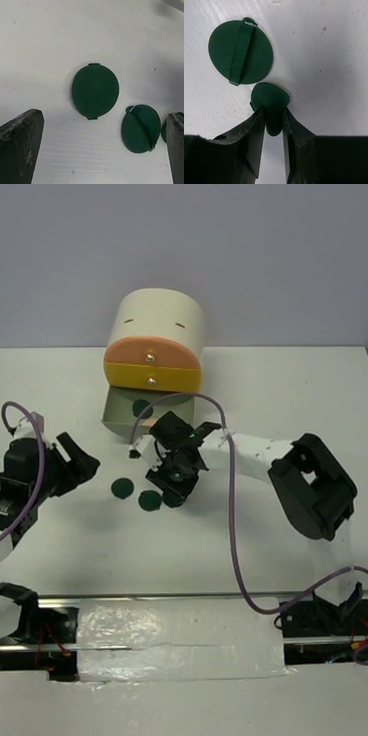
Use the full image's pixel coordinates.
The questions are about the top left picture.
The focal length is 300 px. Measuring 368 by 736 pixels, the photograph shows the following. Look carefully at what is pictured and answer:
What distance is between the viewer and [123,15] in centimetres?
30.8

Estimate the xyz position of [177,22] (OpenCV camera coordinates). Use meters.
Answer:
(0.102, -0.083, 0.345)

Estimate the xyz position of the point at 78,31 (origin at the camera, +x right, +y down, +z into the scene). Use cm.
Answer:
(-1.2, -5.8, 28.5)

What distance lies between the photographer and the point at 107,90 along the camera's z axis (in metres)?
0.296

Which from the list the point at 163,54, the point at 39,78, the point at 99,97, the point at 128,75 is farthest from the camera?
the point at 163,54

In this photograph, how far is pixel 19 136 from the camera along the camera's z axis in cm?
12.0

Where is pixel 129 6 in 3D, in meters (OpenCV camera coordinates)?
(0.041, -0.091, 0.312)

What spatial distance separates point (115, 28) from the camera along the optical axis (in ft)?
0.997

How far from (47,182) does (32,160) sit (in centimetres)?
14.8

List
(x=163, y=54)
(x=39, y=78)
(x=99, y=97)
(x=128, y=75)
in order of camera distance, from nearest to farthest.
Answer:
(x=39, y=78)
(x=99, y=97)
(x=128, y=75)
(x=163, y=54)

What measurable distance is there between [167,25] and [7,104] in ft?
0.655

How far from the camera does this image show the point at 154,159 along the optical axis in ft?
1.099

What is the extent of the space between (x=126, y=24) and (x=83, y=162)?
0.486 ft

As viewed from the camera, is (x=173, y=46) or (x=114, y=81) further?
(x=173, y=46)

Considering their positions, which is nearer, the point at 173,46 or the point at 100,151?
the point at 100,151

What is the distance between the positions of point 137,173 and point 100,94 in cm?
10.1

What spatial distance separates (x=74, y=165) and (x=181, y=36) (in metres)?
0.195

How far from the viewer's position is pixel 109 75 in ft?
0.972

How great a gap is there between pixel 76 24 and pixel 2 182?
204 millimetres

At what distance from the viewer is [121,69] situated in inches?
12.17

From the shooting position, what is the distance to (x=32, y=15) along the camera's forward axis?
26.3 centimetres

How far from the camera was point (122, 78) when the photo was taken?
31.1 centimetres

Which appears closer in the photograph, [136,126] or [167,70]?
[136,126]
